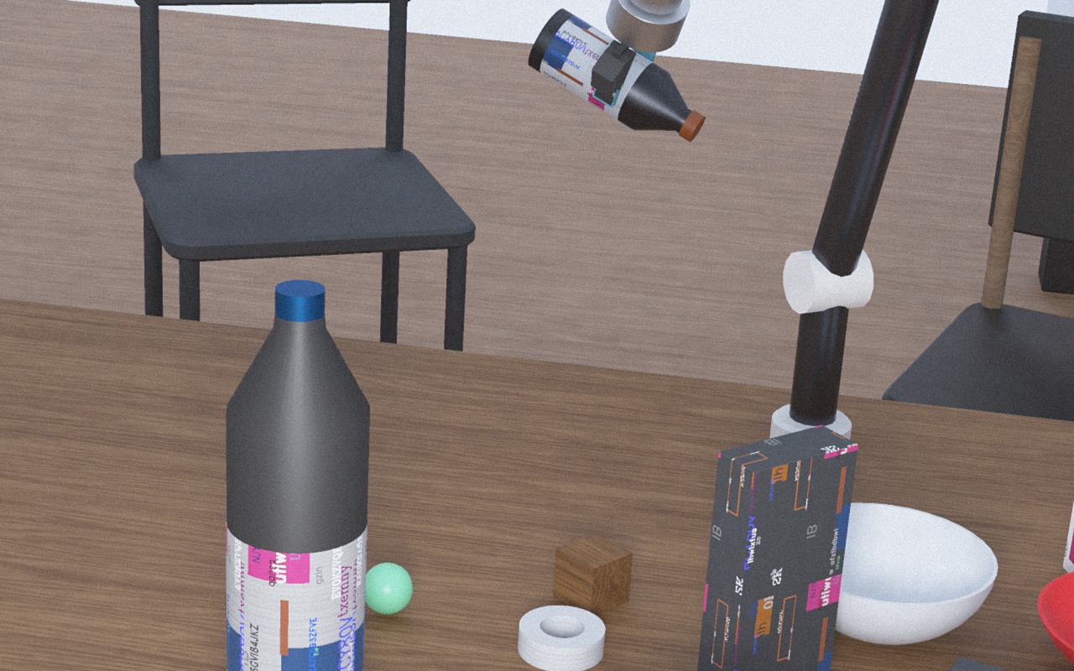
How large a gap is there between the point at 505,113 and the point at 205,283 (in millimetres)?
1474

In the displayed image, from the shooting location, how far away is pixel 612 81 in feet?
6.421

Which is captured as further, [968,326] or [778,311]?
[778,311]

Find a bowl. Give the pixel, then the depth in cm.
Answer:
(909, 573), 154.5 cm

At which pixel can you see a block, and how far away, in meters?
(592, 574), 1.472 meters

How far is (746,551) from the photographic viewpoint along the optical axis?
133.5cm

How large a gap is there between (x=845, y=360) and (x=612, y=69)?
183.0 cm

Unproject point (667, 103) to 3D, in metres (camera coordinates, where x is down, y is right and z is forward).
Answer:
(-0.233, 0.131, 2.021)

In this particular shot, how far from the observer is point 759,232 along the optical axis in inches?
171.90

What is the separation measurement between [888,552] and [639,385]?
0.408 m

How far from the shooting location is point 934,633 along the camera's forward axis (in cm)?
143.8

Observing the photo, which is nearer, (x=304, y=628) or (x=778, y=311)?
(x=304, y=628)

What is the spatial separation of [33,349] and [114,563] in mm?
442

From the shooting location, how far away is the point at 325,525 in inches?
48.13

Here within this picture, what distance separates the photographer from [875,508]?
5.109 feet

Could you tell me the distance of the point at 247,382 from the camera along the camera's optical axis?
3.984 ft

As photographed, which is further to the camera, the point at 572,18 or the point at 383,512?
the point at 572,18

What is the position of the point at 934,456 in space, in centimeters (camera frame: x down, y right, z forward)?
(10.8, 35.3, 178.8)

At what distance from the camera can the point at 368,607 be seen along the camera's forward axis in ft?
4.856
